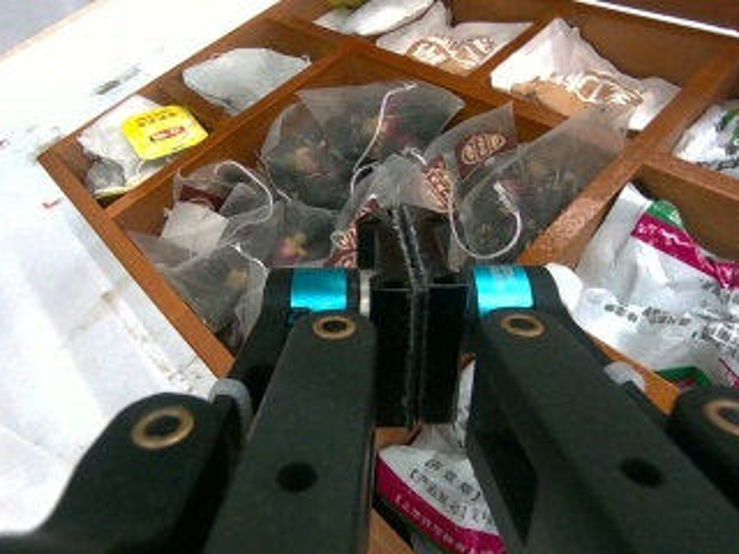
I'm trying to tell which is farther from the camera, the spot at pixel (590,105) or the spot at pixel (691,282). spot at pixel (590,105)
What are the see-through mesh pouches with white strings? tea bags
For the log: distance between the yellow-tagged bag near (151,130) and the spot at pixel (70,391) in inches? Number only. 4.3
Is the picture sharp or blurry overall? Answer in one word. Blurry
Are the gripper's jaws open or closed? closed together
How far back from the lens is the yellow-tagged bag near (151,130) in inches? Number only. 7.9
